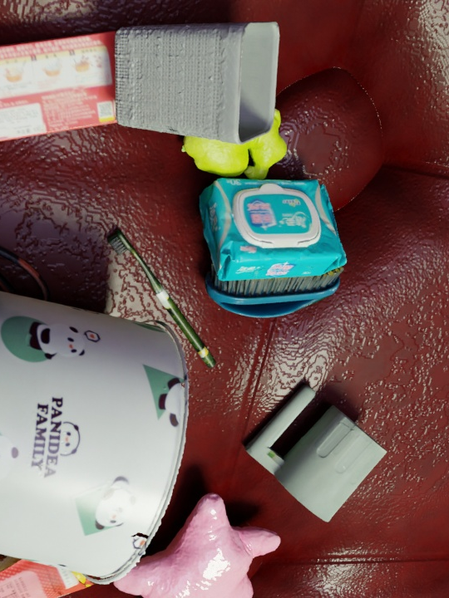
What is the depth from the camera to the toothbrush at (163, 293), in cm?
76.0
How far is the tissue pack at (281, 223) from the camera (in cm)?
71.7
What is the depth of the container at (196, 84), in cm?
62.7
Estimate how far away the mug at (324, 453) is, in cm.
85.3
